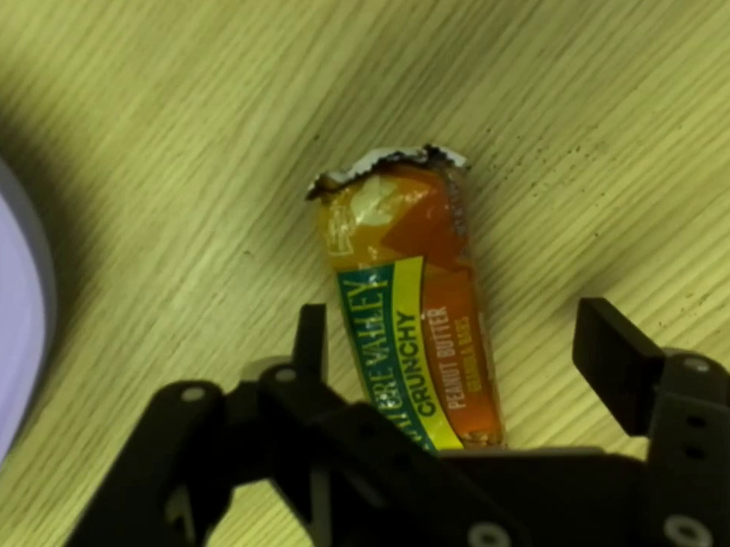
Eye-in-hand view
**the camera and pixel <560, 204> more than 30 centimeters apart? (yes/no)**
no

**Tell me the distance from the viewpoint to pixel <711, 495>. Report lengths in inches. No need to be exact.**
about 3 inches

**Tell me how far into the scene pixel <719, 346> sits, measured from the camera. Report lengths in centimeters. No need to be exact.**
about 19 centimeters

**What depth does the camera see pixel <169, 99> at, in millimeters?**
about 164 millimeters

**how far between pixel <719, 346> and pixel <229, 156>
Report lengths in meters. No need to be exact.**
about 0.17 meters

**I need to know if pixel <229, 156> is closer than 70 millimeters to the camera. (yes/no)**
no

